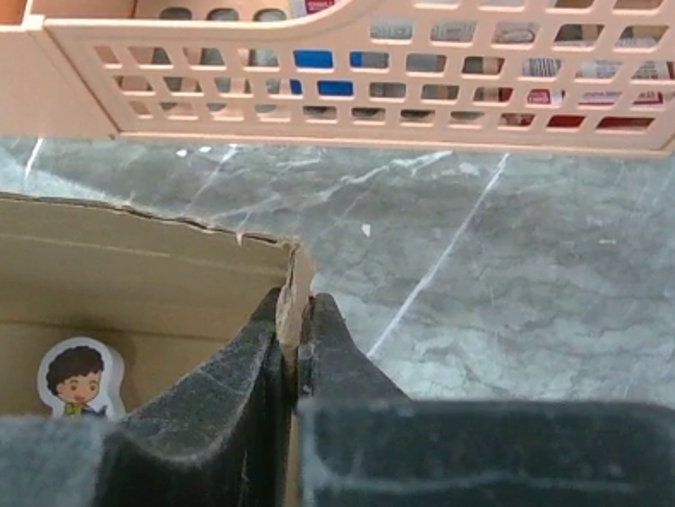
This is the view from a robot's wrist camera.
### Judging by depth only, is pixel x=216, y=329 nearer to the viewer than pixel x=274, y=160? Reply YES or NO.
YES

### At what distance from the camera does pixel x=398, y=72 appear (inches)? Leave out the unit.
9.8

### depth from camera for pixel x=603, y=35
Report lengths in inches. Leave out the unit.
8.6

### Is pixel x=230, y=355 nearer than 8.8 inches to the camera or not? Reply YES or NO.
YES

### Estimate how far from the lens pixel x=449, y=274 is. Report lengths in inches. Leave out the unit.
11.4

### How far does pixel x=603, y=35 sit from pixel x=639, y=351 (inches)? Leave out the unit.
5.2

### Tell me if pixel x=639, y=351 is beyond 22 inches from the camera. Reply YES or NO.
NO

